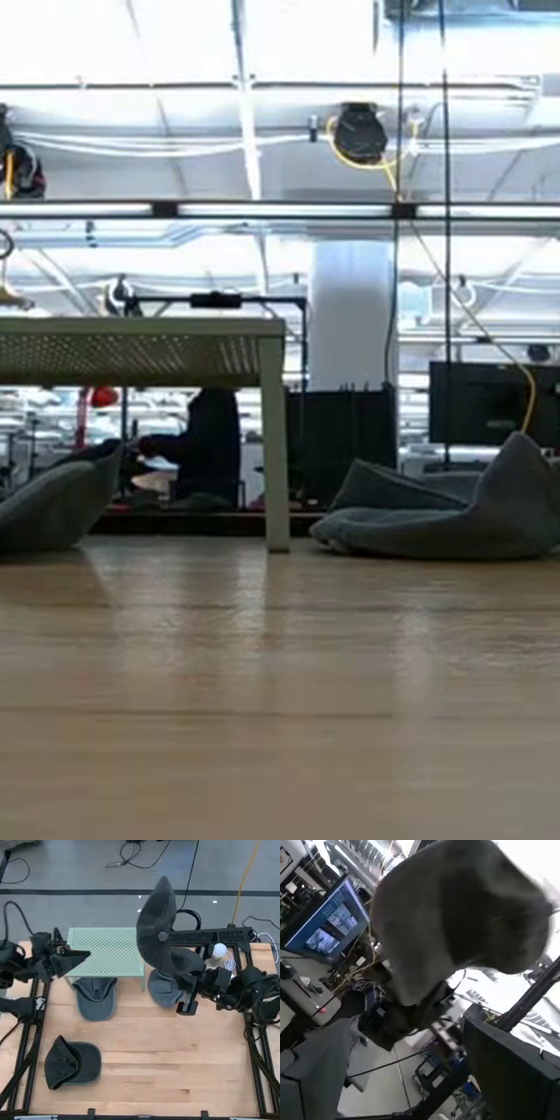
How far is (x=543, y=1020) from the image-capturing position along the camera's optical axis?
441.8 centimetres

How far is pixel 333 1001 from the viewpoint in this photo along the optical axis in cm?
142.0

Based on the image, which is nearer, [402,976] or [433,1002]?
[402,976]

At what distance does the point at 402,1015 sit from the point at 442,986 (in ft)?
0.291

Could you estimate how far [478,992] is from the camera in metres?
4.769

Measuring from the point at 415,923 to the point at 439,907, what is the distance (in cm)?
2.7

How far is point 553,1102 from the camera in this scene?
0.062 m

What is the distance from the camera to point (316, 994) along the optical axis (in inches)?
51.36

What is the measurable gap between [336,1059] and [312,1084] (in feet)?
0.064

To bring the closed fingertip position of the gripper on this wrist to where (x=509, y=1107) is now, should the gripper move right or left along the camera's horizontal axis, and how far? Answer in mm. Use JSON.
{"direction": "right", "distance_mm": 33}

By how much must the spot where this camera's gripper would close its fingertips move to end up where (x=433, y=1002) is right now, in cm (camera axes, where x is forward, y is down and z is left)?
(24.0, 1.1, -2.4)

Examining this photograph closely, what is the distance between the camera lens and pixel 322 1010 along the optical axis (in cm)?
115.0

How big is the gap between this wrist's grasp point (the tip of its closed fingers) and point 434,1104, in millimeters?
713

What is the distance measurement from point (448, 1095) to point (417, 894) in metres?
0.659

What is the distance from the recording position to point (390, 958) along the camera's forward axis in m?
0.240

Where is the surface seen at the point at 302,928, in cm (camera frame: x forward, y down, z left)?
(104.4, -22.8, 51.6)

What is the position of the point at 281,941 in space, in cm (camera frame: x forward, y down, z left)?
(103.1, -17.0, 60.9)

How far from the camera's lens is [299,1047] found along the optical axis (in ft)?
0.234

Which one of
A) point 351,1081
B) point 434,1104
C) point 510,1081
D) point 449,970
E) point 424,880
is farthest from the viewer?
point 351,1081

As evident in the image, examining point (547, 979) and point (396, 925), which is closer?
point (396, 925)

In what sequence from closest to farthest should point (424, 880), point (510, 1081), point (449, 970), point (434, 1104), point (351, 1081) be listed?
point (510, 1081)
point (424, 880)
point (449, 970)
point (434, 1104)
point (351, 1081)

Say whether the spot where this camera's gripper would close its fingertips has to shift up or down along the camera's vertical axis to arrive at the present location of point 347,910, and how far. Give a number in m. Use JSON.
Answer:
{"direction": "up", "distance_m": 0.393}

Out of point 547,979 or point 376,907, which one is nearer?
point 376,907

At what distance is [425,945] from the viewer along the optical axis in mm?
247

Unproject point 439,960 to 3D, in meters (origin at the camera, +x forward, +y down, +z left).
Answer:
(0.261, -0.020, -0.019)

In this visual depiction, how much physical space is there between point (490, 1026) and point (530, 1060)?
27 mm

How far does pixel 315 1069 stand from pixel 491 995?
4824 millimetres
